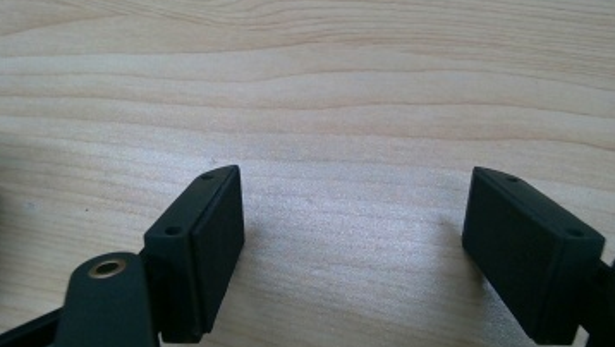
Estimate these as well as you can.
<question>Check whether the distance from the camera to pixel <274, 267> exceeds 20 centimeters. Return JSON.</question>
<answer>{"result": false}</answer>
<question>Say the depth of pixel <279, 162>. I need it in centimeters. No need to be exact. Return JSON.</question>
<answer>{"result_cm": 12}</answer>
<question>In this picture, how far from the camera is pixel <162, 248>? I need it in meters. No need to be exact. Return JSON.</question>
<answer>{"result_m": 0.06}</answer>
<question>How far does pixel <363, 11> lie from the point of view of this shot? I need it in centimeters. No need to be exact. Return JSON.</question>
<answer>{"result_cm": 15}</answer>
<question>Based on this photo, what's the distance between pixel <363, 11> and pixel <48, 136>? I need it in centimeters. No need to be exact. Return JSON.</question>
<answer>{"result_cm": 12}</answer>
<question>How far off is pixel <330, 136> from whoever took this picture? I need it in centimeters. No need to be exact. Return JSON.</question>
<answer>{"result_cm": 12}</answer>
